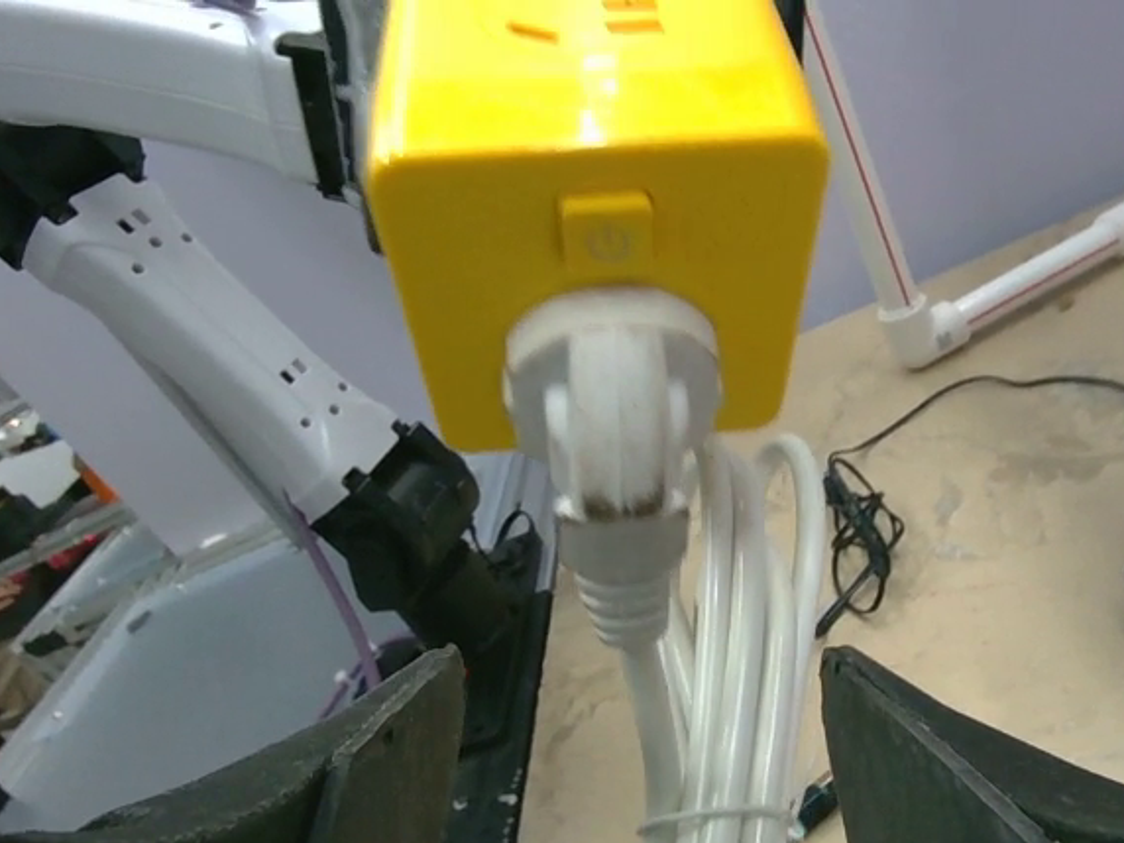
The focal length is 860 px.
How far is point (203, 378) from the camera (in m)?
0.447
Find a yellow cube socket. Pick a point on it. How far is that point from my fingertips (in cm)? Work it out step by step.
Where the fingertips would meet: pixel (643, 634), depth ≈ 14.8 cm
Yellow cube socket: pixel (600, 156), depth ≈ 10.3 cm
Ahead = object depth - fingertip depth = 10.3 - 14.8 = -4.5 cm
Right of the fingertips ≈ -0.5 cm
Down from the fingertips ≈ -6.6 cm
Distance = √(ahead² + right² + down²) = √((-4.5)² + (-0.5)² + (-6.6)²) = 8.0 cm
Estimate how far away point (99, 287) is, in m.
0.422
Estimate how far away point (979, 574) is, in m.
0.426
